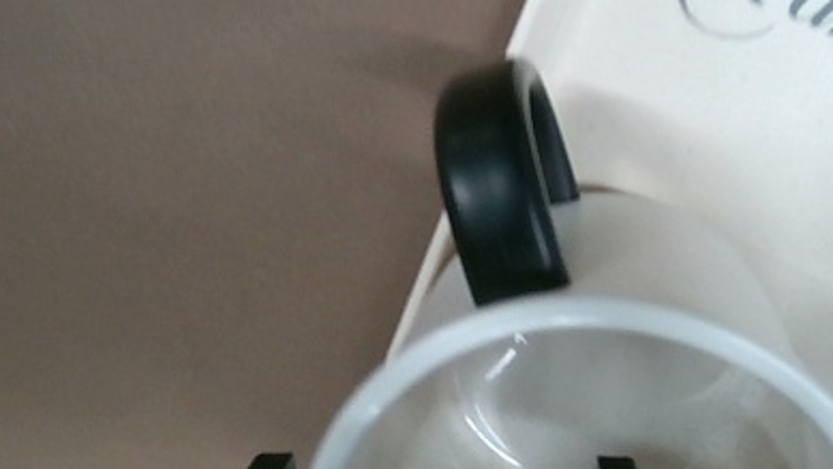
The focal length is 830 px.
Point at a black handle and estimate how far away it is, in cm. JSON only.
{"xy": [506, 178], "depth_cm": 12.3}
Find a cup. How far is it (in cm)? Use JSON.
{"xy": [517, 437], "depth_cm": 21.4}
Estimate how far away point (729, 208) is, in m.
0.196
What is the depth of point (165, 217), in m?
0.219
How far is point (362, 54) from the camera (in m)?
0.202
